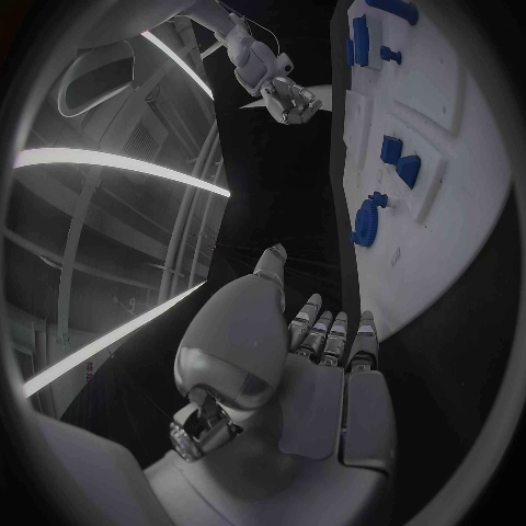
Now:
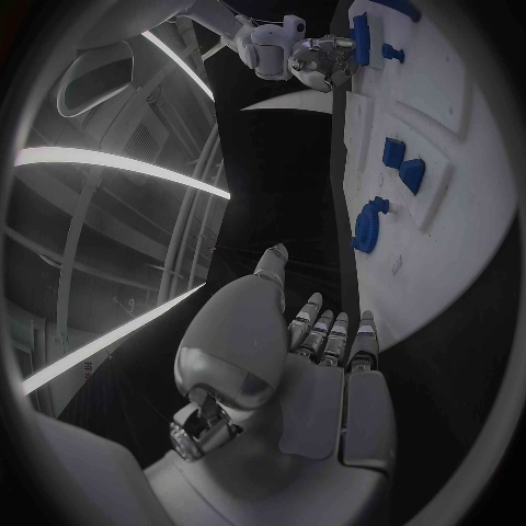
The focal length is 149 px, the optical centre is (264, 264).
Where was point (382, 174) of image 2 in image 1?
[381, 171]
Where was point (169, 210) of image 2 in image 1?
[169, 209]
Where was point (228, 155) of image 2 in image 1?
[228, 153]
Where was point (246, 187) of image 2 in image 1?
[245, 186]
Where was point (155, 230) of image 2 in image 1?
[155, 229]
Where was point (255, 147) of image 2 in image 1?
[255, 145]
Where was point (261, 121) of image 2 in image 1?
[260, 119]
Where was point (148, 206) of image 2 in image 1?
[148, 205]
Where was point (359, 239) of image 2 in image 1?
[359, 234]
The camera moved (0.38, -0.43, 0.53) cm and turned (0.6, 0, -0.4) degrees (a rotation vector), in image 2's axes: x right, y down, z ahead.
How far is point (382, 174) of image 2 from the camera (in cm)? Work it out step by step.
Match in image 1: (381, 171)
Lens distortion: too large to triangulate
Estimated depth ≈ 13.8 cm
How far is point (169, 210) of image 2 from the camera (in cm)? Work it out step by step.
Match in image 1: (169, 209)
Lens distortion: too large to triangulate
Estimated depth ≈ 206.9 cm
